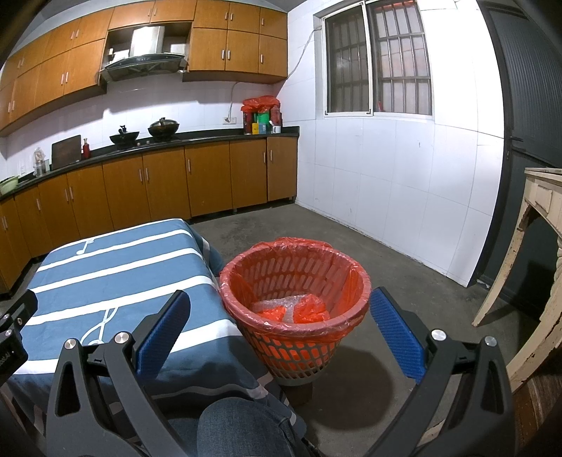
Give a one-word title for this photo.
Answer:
Kitchen
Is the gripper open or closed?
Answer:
open
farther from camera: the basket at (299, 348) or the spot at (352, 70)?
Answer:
The spot at (352, 70).
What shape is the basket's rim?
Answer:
round
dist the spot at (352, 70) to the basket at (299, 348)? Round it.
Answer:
2.2 m.
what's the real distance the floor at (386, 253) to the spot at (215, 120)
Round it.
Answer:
2.2 m.
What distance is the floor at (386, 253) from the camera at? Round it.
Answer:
1.4 m.
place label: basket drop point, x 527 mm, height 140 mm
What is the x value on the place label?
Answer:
527 mm
